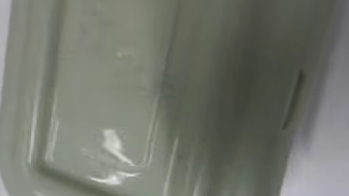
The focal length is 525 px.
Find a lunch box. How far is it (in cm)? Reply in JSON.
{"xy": [163, 86], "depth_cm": 16.0}
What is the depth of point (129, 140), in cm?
16.9
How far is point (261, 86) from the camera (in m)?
0.149
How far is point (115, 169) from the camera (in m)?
0.173
